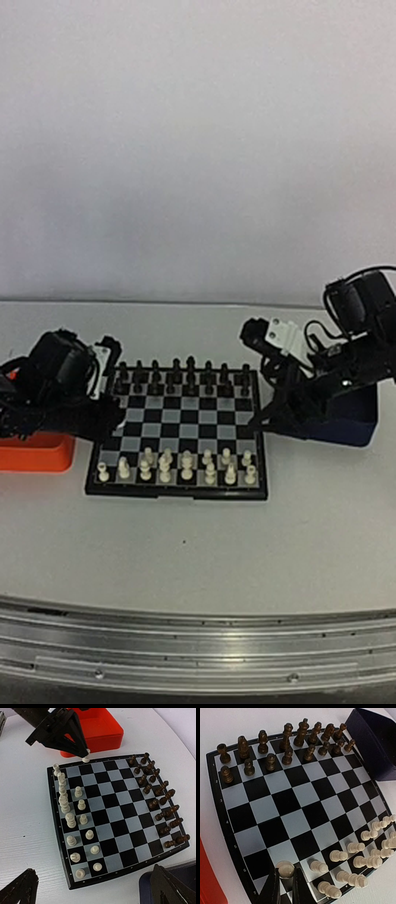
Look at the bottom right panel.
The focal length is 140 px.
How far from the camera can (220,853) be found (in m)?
0.159

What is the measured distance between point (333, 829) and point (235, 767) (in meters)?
0.169

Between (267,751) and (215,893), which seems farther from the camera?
(267,751)

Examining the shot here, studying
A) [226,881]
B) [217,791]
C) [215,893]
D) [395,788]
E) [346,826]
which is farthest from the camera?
[395,788]

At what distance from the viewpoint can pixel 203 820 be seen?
166mm

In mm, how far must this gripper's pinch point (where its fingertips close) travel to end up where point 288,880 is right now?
76

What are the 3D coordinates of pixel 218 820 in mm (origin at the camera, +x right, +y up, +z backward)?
(-111, -20, -173)

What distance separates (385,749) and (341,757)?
0.664ft

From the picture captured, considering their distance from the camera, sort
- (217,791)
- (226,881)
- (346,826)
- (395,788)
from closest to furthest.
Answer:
1. (226,881)
2. (217,791)
3. (346,826)
4. (395,788)

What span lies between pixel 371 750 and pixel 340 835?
0.630 feet

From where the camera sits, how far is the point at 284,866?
0.105m

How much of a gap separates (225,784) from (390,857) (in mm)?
315

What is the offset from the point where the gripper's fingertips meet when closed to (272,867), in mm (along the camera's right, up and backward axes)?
(-22, -25, -65)

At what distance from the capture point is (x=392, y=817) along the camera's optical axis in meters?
0.201

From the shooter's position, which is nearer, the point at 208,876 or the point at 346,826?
the point at 208,876

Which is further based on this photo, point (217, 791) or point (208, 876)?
point (217, 791)

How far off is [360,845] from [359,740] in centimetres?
23.5

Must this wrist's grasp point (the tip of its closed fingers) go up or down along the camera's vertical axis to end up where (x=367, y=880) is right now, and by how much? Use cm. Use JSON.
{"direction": "down", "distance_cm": 2.9}

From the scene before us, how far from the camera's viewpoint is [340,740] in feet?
0.722

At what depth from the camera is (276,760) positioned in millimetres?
206

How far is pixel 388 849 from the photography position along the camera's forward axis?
0.166 metres

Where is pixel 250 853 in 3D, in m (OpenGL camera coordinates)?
(-0.058, -0.058, -0.157)

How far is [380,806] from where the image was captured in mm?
229

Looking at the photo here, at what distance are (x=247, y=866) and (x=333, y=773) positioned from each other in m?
0.191

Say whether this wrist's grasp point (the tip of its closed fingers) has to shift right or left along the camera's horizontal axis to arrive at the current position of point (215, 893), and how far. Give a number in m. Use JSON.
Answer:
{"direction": "left", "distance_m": 0.087}

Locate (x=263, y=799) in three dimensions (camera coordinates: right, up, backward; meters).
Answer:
(-0.047, 0.008, -0.182)

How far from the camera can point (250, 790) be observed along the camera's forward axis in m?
0.182
